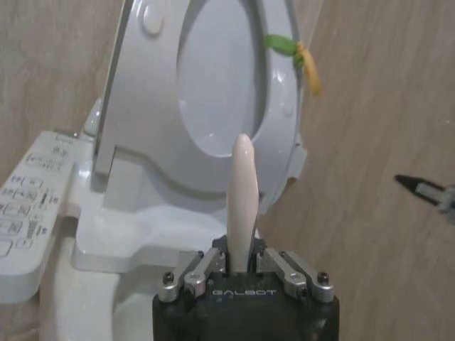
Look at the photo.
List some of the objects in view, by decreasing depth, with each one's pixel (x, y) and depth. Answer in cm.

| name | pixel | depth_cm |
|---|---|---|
| green and yellow ribbon | [302, 57] | 50.2 |
| white toilet | [144, 185] | 42.3 |

